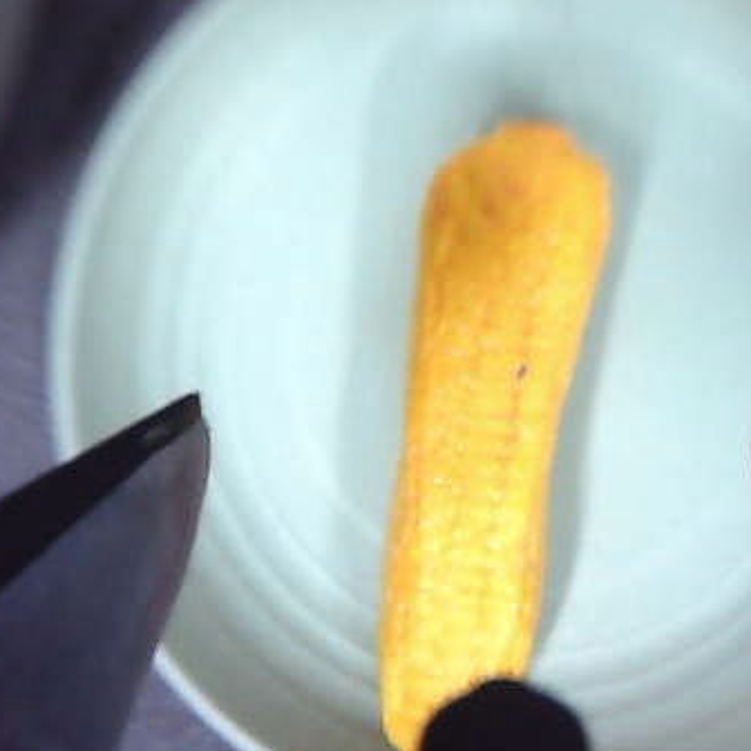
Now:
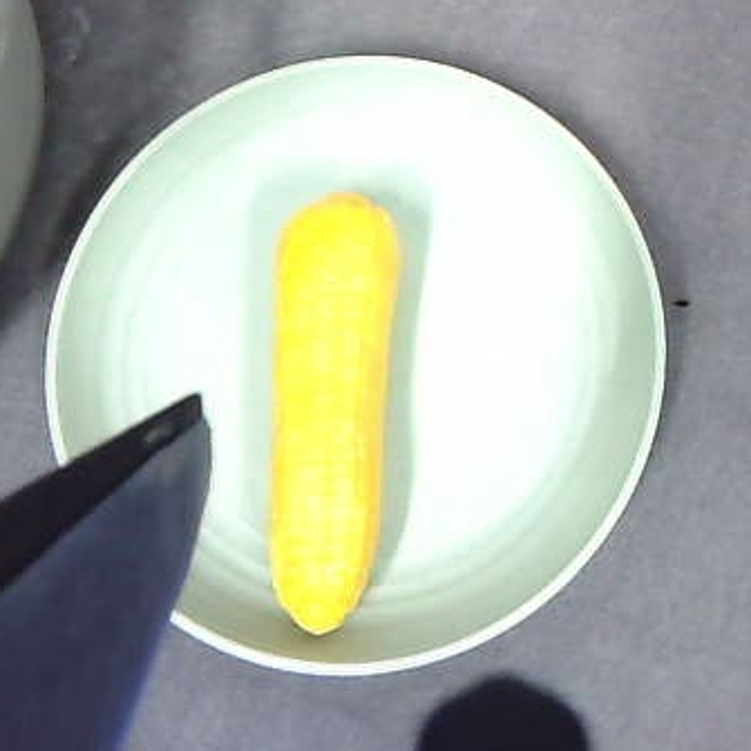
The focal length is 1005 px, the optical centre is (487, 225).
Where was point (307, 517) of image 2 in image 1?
[448, 642]
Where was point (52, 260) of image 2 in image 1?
[60, 147]
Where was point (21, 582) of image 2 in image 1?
on the gripper
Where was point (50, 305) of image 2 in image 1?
[56, 212]
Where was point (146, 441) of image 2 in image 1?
on the gripper
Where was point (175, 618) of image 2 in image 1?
[236, 739]
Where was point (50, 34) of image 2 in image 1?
out of view
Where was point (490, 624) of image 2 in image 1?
out of view
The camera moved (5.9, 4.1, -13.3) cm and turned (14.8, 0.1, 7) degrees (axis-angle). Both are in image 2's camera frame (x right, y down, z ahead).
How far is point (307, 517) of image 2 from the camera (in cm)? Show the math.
In image 1: (448, 642)
Lens distortion: small
Corrected for the turn = (448, 642) rotated by (-14.8, -0.1, -7) degrees = (517, 993)
Shift in y = 993 - 517 = 476 px
Pixels from centre = 993 - 225 = 768 px
Depth = (focal length · move down - pixels from centre · move ahead) / shift = (1005 · 4.1 - 768 · (-13.3)) / 476 = (4120.5 - (-10214.4)) / 476 = 14334.9 / 476 = 30.1 cm
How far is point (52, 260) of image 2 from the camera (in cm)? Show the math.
In image 1: (60, 147)
Lens distortion: small
Corrected for the turn = (60, 147) rotated by (-14.8, -0.1, -7) degrees = (59, 463)
Shift in y = 463 - 260 = 203 px
Pixels from centre = 463 - 225 = 238 px
Depth = (focal length · move down - pixels from centre · move ahead) / shift = (1005 · 4.1 - 238 · (-13.3)) / 203 = (4120.5 - (-3165.4)) / 203 = 7285.9 / 203 = 35.9 cm
